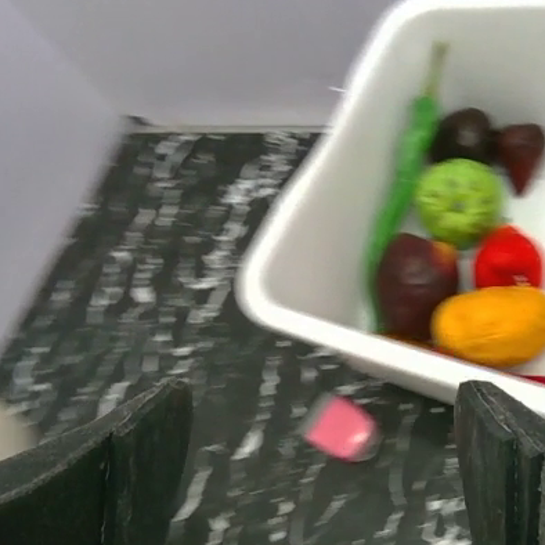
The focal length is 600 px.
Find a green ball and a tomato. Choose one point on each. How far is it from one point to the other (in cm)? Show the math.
Green ball: at (458, 191), depth ≈ 48.5 cm
Tomato: at (511, 262), depth ≈ 45.5 cm
Gap in the image plane ≈ 6.9 cm
Depth gap = 48.5 − 45.5 = 3.0 cm
Straight-line distance = √(gap in the image plane² + depth gap²) = √(6.9² + 3.0²) = 7.5 cm
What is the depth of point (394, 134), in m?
0.507
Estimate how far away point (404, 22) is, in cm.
48.4
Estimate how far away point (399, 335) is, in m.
0.481
